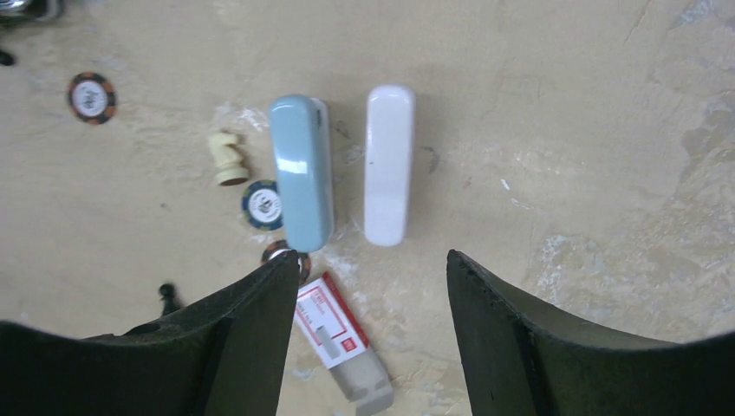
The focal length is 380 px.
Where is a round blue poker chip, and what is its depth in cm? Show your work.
Location: (261, 199)
Opposite edges: (259, 180), (263, 229)
Apparent size = √((263 - 259)² + (229 - 180)²) = 49 px
Actual size ≈ 3.9 cm
Depth = focal length · actual size / apparent size = 380 · 3.9 / 49 = 30.2 cm
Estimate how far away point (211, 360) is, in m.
0.07
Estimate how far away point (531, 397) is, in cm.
7.0
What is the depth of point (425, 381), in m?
0.31
